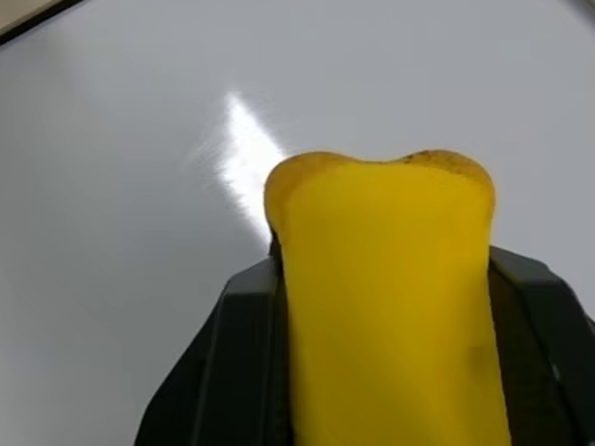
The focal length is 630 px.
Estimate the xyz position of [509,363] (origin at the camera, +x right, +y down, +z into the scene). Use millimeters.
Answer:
(27, 18, 80)

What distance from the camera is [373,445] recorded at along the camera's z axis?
7.4 centimetres

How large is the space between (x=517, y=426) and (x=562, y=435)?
0.012 meters

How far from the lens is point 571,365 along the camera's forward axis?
0.068 m

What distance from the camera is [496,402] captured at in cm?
7.9

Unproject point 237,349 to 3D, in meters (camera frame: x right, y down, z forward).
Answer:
(-0.007, 0.014, 0.072)

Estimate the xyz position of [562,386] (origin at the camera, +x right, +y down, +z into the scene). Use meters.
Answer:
(0.028, 0.017, 0.065)

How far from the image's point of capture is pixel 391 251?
0.085 m

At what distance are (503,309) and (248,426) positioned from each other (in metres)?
0.040

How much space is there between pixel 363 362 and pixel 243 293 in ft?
0.059

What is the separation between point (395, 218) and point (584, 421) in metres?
0.036

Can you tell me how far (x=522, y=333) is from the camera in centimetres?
7.7

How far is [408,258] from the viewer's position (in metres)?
0.085

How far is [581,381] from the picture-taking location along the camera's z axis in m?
0.066

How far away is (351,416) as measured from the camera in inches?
2.97

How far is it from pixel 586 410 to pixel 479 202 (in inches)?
1.46

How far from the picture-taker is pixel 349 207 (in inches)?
3.49
